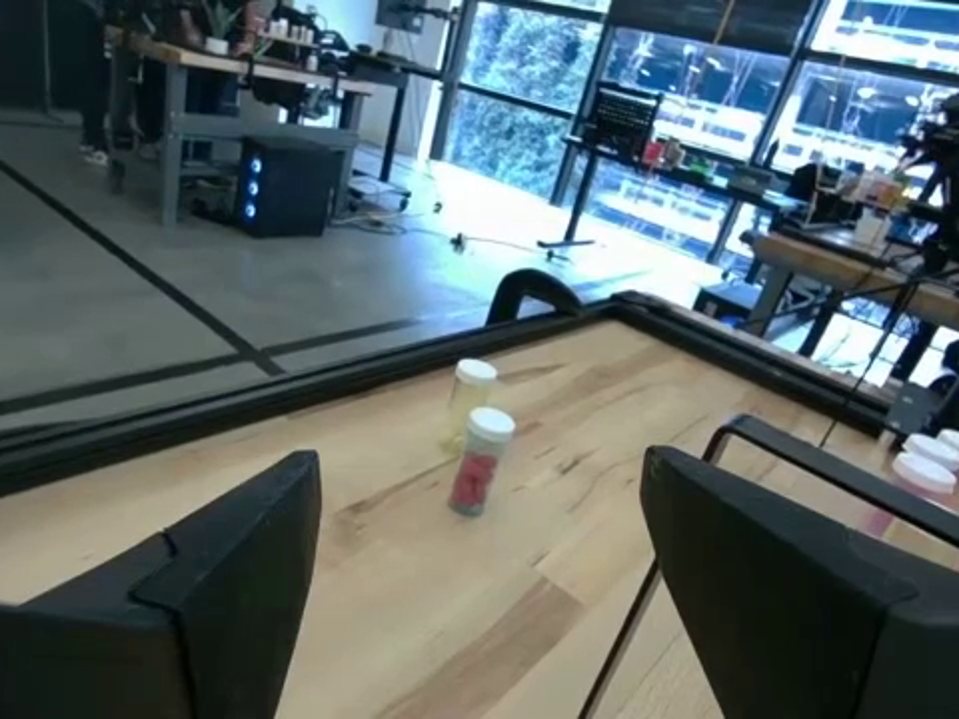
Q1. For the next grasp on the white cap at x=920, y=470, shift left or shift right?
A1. right

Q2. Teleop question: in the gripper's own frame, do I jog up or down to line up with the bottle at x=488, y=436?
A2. down

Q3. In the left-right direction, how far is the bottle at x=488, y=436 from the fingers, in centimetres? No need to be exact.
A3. 3 cm right

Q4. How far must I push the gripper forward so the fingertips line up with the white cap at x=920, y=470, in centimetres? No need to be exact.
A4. about 23 cm

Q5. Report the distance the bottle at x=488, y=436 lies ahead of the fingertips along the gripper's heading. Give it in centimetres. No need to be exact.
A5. about 24 cm

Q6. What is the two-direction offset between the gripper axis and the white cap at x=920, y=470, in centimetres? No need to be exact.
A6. 27 cm right / 12 cm down

